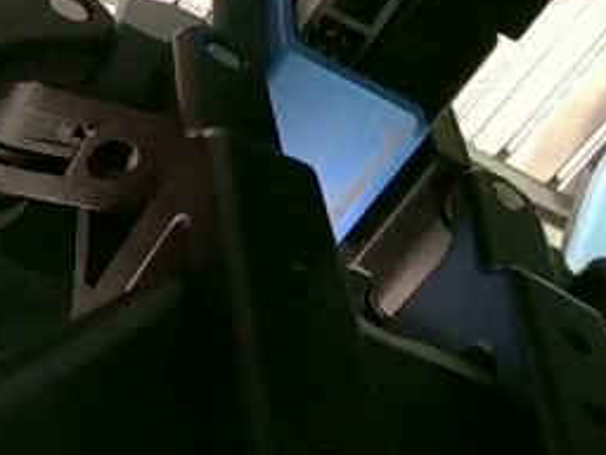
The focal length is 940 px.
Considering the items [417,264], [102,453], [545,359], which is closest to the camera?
[102,453]

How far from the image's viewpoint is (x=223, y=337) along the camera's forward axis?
0.078 m

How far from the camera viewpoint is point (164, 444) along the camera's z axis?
7.3cm

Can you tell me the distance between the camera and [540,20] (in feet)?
1.668

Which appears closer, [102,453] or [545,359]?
[102,453]

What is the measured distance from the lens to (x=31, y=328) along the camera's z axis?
1.271 meters

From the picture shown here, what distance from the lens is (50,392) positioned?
7.1 centimetres

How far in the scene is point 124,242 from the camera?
0.363 feet

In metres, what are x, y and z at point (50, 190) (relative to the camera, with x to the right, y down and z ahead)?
(-0.029, -0.004, 0.106)

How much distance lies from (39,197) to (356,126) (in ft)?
0.158

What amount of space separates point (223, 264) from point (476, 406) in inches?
1.17

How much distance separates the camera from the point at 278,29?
13.1 centimetres

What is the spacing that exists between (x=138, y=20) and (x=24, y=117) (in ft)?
0.081

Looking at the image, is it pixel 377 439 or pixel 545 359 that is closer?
pixel 377 439

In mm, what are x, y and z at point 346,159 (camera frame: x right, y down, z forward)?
(6, -10, 138)

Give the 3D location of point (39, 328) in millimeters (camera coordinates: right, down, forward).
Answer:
(-357, 135, 1271)

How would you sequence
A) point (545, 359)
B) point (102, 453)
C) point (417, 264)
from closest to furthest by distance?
point (102, 453) → point (545, 359) → point (417, 264)

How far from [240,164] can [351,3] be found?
0.045m

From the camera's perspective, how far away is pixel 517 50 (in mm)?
520

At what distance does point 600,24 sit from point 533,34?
36 mm

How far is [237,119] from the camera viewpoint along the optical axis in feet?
0.342

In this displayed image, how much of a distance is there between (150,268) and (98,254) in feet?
0.046
